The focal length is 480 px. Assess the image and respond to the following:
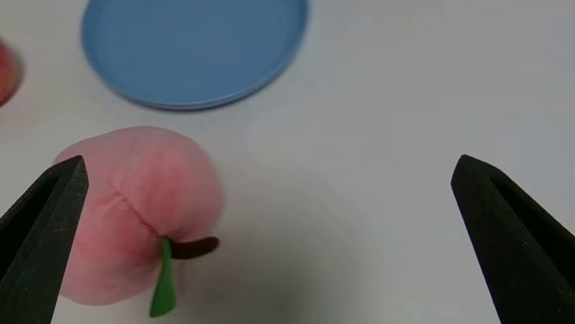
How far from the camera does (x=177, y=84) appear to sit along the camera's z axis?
1.295ft

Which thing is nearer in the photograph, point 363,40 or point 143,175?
point 143,175

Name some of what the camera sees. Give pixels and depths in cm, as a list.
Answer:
- plate (194, 23): 43.1 cm

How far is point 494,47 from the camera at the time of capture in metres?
0.42

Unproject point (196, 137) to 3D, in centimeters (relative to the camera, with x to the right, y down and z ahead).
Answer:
(-7.2, -1.9, 37.5)

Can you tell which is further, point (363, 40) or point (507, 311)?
point (363, 40)

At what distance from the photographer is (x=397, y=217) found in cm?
34.1

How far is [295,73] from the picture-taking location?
406 mm

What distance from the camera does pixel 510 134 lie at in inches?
14.78

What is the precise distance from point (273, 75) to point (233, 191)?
101mm

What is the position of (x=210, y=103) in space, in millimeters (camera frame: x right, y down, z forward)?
(-61, -46, 374)

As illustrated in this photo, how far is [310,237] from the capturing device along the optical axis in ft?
1.09

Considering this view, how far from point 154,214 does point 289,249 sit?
0.347 feet

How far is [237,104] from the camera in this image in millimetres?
390

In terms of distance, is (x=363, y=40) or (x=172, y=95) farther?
(x=363, y=40)

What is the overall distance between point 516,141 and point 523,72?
0.219 ft

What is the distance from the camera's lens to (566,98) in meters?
0.39

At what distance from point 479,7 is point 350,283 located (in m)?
0.27
